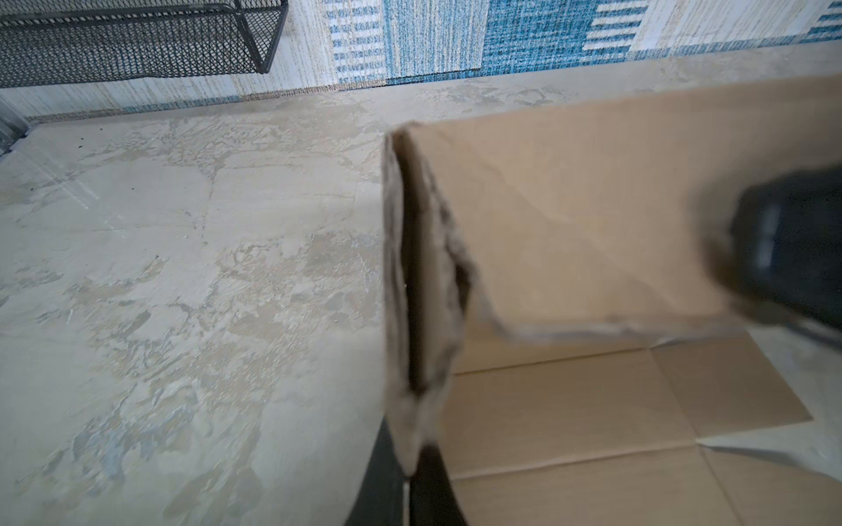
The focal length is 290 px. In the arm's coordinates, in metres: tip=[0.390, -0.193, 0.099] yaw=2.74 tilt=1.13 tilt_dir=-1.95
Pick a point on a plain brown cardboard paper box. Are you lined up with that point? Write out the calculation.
Plain brown cardboard paper box: at (557, 216)
Going straight down, the gripper lands at: (401, 424)
Error right in the image: about 0.033 m
Error up in the image: about 0.023 m
Image right, in the arm's axes = (cos(yaw), sin(yaw)) = (cos(2.74), sin(2.74)) = (-0.920, 0.391)
Image up, in the arm's axes = (-sin(yaw), cos(yaw)) = (-0.391, -0.920)
Move = error right * image right + error up * image up = 0.033 * (-0.920, 0.391) + 0.023 * (-0.391, -0.920) = (-0.039, -0.008) m
Goal = tip + move = (0.390, -0.193) + (-0.039, -0.008) = (0.351, -0.201) m
Length of the move = sqrt((-0.039)^2 + (-0.008)^2) = 0.040 m
Lined up (within 0.02 m)? 0.040 >= 0.02, so no
